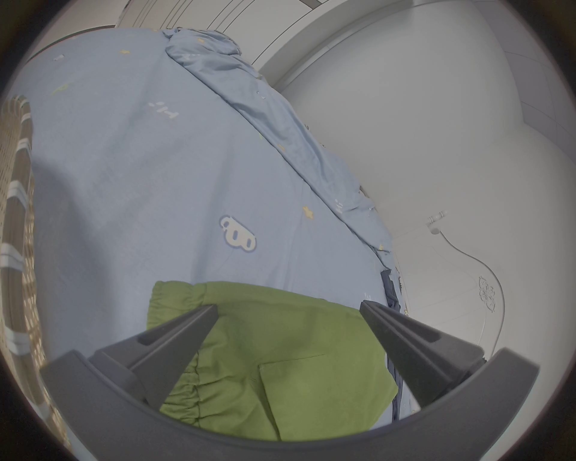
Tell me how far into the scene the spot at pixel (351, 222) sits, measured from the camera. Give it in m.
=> 0.507
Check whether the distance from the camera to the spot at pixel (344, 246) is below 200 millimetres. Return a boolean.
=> False
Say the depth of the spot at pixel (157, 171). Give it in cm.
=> 12.7
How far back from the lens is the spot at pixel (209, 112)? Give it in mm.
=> 228
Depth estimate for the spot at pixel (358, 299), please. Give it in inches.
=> 13.7
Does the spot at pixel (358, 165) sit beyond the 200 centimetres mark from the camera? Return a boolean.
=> False
